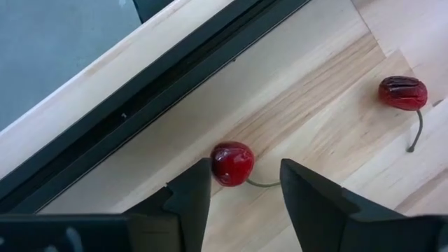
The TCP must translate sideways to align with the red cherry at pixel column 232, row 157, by 0.3 inches left.
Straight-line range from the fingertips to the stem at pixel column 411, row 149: 4.3 inches.
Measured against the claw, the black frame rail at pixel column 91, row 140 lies left.
